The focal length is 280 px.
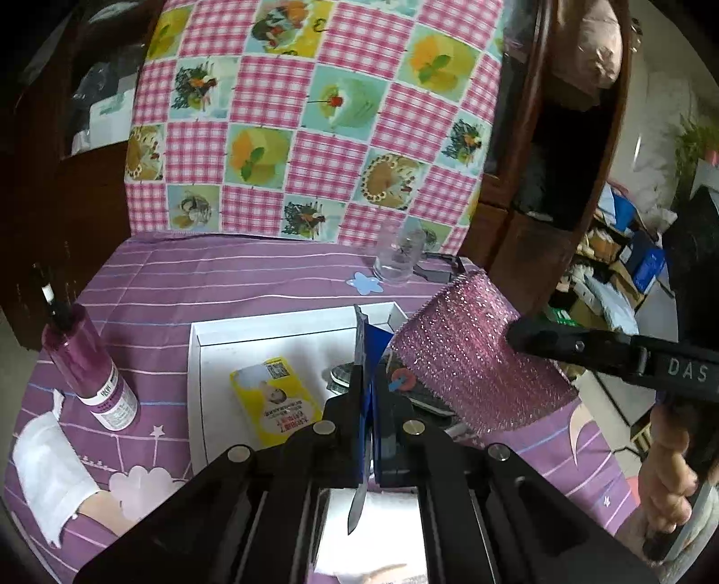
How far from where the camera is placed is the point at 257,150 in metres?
0.397

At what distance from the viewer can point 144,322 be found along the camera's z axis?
294 millimetres

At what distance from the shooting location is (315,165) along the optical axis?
0.436 meters

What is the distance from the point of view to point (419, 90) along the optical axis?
346 millimetres

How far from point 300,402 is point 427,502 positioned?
0.216 m

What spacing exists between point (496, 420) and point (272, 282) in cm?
38.0

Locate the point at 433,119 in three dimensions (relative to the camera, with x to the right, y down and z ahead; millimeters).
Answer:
(116, -310, 386)

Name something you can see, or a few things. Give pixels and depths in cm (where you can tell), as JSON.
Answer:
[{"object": "yellow packet", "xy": [274, 404], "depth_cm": 23.5}, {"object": "blue printed package", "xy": [376, 343]}, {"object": "white cloth", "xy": [45, 467]}, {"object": "white tray", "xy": [270, 326], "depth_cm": 31.6}, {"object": "purple bottle", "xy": [90, 373]}]

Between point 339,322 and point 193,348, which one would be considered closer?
point 193,348

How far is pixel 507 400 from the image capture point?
132 mm

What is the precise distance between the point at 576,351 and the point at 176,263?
0.551 m

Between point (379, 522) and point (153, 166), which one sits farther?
point (153, 166)

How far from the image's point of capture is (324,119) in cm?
37.5

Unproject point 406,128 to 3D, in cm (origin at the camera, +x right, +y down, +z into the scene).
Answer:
(7.0, -29.3, 39.9)

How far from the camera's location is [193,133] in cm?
34.5

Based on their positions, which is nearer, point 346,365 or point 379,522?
point 379,522

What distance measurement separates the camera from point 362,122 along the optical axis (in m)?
0.385

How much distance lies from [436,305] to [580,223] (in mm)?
559
